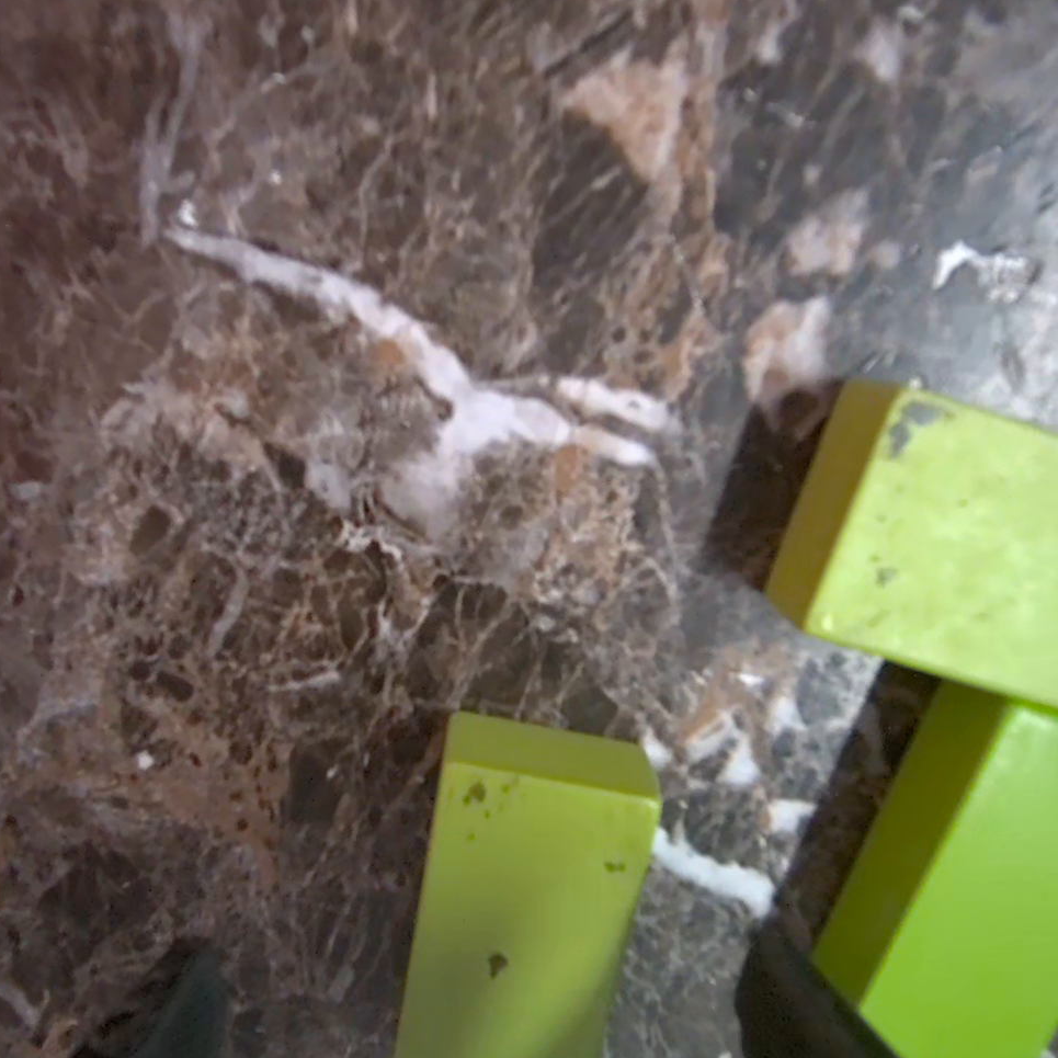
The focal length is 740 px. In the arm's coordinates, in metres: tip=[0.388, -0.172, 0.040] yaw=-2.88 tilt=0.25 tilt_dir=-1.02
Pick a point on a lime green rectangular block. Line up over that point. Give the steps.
Lime green rectangular block: pixel (522, 933)
Going straight down, the gripper lands at: (483, 926)
Error right in the picture ≈ 0.005 m
Error up in the picture ≈ -0.001 m
Picture right, in the arm's axes = (cos(yaw), sin(yaw)) = (cos(-2.88), sin(-2.88)) = (-0.966, -0.259)
Picture up, in the arm's axes = (-sin(yaw), cos(yaw)) = (0.259, -0.966)
Move = error right × picture right + error up × picture up = 0.005 × (-0.966, -0.259) + (-0.001) × (0.259, -0.966) = (-0.005, 0.000) m
Target = tip + move = (0.388, -0.172) + (-0.005, 0.000) = (0.383, -0.172) m
Length of the move = √((-0.005)² + 0.000²) = 0.005 m
Lined up to begin with (within 0.02 m)? 0.005 < 0.02, so yes
